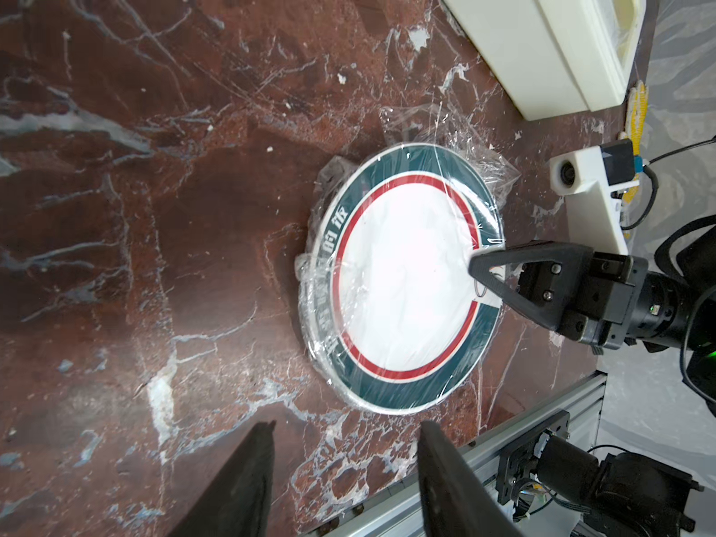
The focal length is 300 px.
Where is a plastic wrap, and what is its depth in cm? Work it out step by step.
Position in the image: (398, 316)
Edge pixels: (381, 412), (421, 107)
Apparent span = √((421 - 381)² + (412 - 107)²) = 308 px
Real span ≈ 21.1 cm
Distance from the camera = focal length × real span / apparent span = 300 × 21.1 / 308 = 20.6 cm
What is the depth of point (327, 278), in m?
0.179
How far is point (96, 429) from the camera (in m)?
0.137
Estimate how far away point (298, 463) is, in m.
0.203
